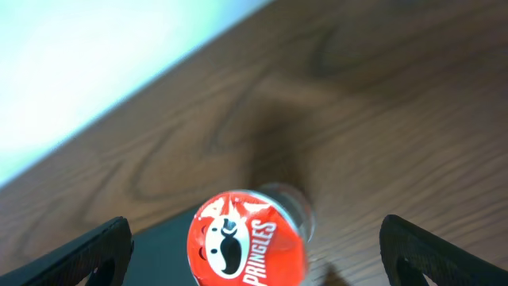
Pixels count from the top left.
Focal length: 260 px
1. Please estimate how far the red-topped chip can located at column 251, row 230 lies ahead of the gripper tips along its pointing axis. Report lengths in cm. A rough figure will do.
5 centimetres
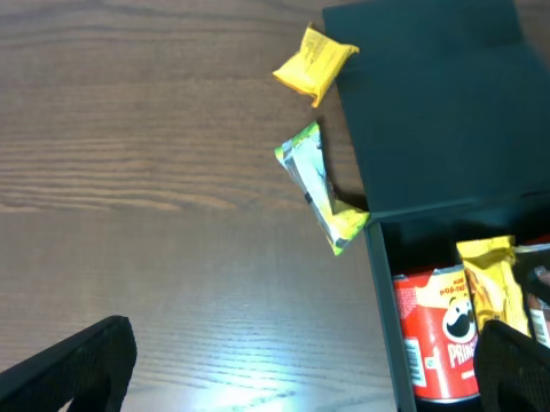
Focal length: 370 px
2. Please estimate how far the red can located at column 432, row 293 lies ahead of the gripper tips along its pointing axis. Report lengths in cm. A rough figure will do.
16 centimetres
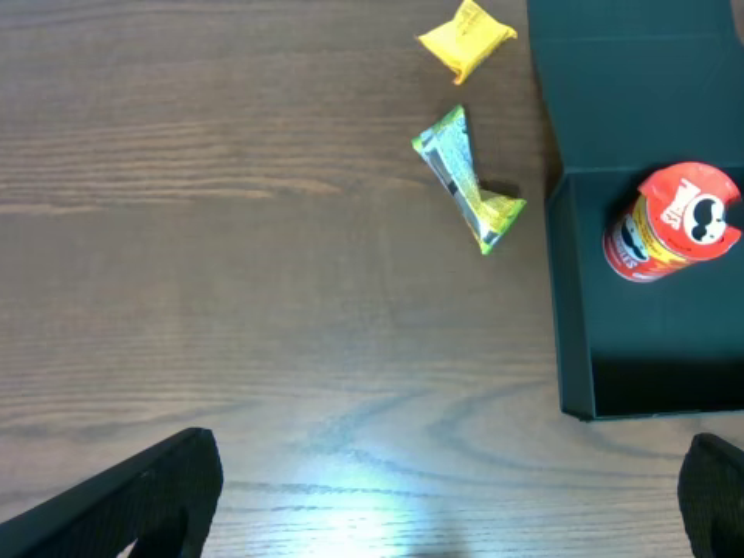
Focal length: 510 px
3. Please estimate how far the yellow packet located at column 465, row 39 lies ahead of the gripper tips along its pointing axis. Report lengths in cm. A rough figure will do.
43 centimetres
